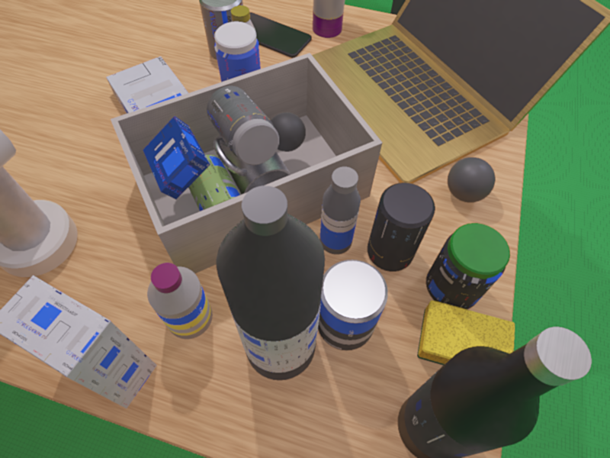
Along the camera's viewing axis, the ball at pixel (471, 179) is 0.625 meters out.
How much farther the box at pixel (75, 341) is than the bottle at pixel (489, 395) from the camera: 0.085 meters.
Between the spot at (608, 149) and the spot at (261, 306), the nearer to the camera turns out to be the spot at (261, 306).
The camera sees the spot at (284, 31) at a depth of 0.871 meters.
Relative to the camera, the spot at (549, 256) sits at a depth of 1.335 meters.
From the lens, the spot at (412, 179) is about 0.683 meters away.
